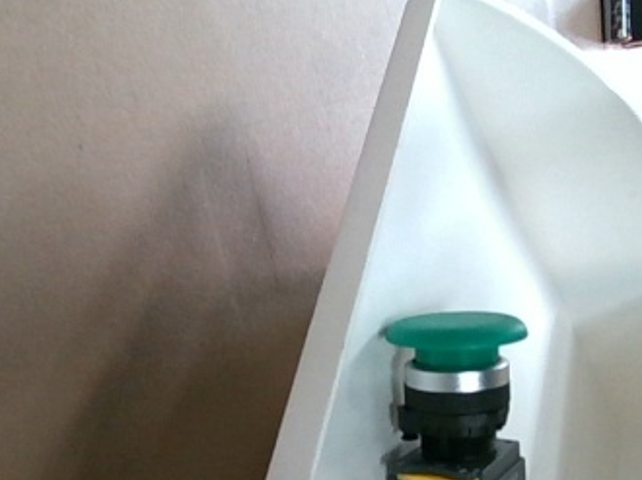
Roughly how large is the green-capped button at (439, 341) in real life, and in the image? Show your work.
Actual span ≈ 3.3 cm
Edge pixels: (390, 341), (518, 341)
Apparent span = 518 − 390 = 128 px
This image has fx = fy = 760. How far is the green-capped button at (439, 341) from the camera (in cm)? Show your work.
Distance = focal length × actual span / apparent span = 760 × 3.3 / 128 = 19.6 cm
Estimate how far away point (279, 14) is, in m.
0.305
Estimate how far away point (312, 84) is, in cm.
32.6
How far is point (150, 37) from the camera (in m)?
0.243
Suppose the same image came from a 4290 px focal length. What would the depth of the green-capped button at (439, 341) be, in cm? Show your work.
Distance = focal length × actual span / apparent span = 4290 × 3.3 / 128 = 110.6 cm
